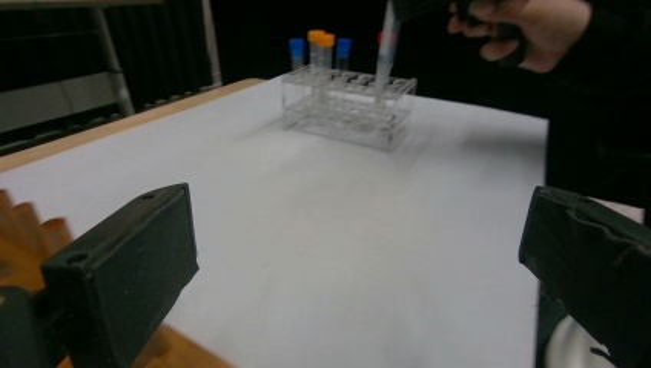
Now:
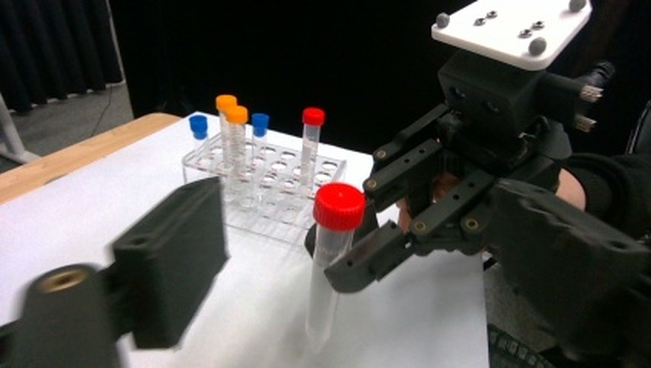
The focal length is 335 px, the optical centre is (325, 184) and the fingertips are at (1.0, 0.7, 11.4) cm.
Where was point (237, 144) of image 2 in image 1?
[324, 65]
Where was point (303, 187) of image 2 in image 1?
[377, 97]
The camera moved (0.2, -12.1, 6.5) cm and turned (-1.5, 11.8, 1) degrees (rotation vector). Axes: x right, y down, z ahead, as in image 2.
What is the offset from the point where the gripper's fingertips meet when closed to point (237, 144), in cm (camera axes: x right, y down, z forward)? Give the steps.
Same point in image 1: (324, 65)
Lens distortion: small
With the camera's turn undone = (324, 65) rotated by (1.5, -11.8, -1) degrees = (251, 53)
Disparity in y = 53 - 144 = -91 px
Pixels from centre = 53 - 184 = -131 px
Depth = (focal length * move down - pixels from centre * move ahead) / disparity = (335 * (-12.1) - (-131) * 6.5) / (-91) = (-4053.5 - (-851.5)) / (-91) = -3202 / (-91) = 35.2 cm
Right of the camera = (x - centre x) * depth / focal length = (237 - 325) * 35.2 / 335 = -9.2 cm
Down from the camera = (y - centre y) * depth / focal length = (144 - 184) * 35.2 / 335 = -4.2 cm
From the fingertips = (right, down, depth) - fingertips = (-9.2, -4.2, 35.2) - (1.0, 0.7, 11.4) = (-10.2, -4.9, 23.8) cm
Between the fingers? no
